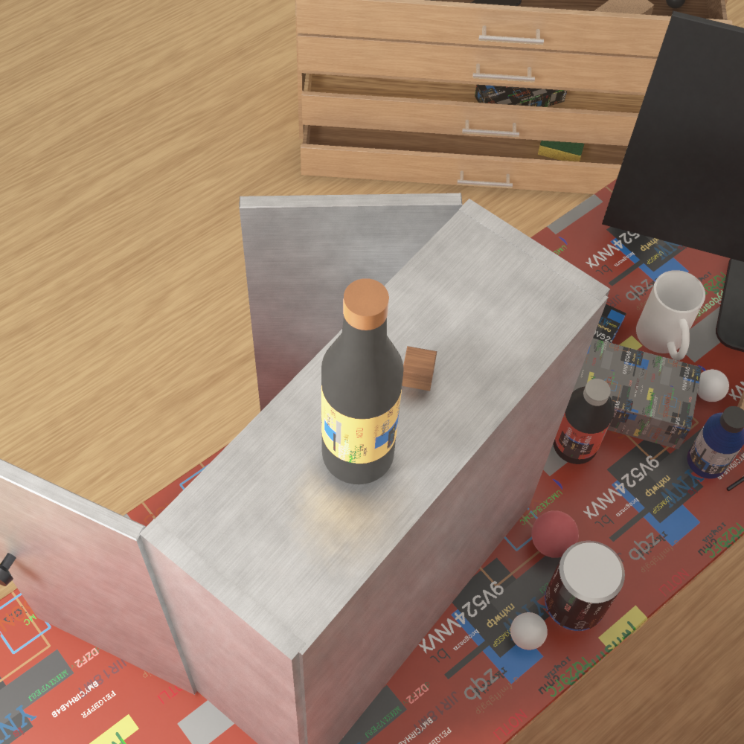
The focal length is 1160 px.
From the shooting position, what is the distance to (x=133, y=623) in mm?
1170

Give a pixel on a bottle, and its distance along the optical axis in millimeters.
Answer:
(717, 443), 1421 millimeters

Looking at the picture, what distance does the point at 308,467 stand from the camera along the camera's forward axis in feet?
3.145

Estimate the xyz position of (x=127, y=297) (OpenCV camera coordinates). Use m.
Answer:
(-0.529, -0.162, 2.520)

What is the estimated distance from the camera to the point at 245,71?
2861mm

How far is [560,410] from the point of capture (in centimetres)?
121.4

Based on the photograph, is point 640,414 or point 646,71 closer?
point 640,414

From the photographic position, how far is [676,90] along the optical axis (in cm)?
134.5

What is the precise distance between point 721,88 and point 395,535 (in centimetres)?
70.8

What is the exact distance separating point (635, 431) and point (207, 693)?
24.80 inches

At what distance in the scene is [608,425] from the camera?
1.422 metres

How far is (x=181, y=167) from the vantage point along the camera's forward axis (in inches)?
106.42

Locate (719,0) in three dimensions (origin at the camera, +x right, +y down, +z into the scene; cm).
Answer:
(68.6, -73.5, 230.2)

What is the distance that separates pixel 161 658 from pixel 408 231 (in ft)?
1.734

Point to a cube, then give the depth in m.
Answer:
(419, 368), 0.979 m

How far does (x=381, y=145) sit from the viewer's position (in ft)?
8.991

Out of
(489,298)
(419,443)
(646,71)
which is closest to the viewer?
(419,443)

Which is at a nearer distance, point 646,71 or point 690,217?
point 690,217

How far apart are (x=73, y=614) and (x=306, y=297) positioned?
0.427m
